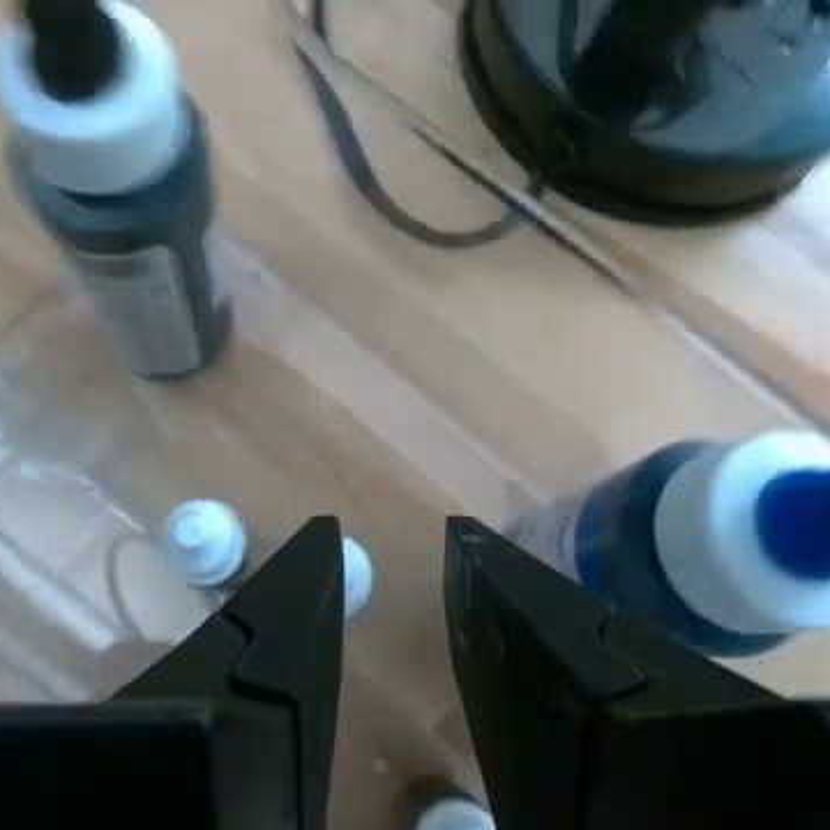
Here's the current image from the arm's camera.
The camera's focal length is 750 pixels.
**When pixel columns are numbered from the right, which object has the smaller column index, the dark black-capped bottle @ 121,171 or the tall blue dropper bottle @ 755,542?**
the tall blue dropper bottle

**If a laser pointer's dot moved from the tall blue dropper bottle @ 755,542 to the dark black-capped bottle @ 121,171 on a screen displaying this picture, would it travel right or left?**
left

**Suppose the wrist-camera picture is spun 180 degrees. Of the dark black-capped bottle @ 121,171 or the tall blue dropper bottle @ 755,542, which ends up closer to the image's bottom?**
the dark black-capped bottle

